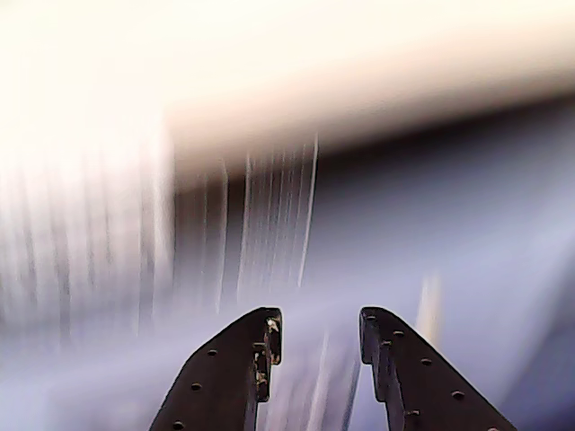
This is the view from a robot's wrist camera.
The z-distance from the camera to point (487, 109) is 266 mm.
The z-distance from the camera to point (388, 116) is 249 mm.
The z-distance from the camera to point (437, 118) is 259 mm.
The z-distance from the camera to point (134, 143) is 211 mm.
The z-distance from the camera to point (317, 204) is 260 mm.
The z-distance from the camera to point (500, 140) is 279 mm.
